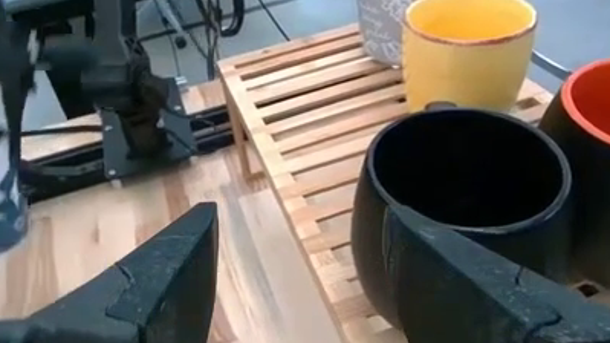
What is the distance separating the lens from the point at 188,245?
8.1 centimetres

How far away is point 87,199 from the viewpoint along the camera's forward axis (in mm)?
650

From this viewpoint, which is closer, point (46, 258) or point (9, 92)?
point (9, 92)

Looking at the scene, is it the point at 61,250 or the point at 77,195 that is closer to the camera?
the point at 61,250

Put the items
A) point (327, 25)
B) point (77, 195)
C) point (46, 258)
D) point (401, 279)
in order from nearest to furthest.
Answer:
point (401, 279)
point (46, 258)
point (77, 195)
point (327, 25)

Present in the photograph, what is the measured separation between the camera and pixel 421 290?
90 millimetres

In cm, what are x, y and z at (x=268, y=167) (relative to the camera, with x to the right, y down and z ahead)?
(-3.1, -0.3, 40.9)

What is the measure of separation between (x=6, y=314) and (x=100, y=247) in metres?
0.12

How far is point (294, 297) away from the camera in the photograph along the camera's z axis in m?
0.52

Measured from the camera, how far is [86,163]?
684 millimetres

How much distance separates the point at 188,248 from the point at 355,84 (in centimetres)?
42.0

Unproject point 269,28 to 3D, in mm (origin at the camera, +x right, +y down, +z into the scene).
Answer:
(-191, -760, 2603)

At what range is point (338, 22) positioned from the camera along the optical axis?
8.434ft

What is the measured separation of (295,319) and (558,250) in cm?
32.0

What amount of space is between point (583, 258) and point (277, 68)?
0.34m

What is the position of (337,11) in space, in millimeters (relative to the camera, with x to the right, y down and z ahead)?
(168, -864, 2674)

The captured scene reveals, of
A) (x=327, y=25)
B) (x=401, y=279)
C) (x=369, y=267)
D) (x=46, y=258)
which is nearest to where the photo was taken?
(x=401, y=279)

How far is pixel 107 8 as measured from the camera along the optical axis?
1.728ft

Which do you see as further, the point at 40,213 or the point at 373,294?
the point at 40,213

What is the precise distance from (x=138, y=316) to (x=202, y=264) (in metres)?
0.03

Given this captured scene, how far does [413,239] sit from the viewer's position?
0.09 meters

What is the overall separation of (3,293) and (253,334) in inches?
11.73

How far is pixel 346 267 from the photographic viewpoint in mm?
331
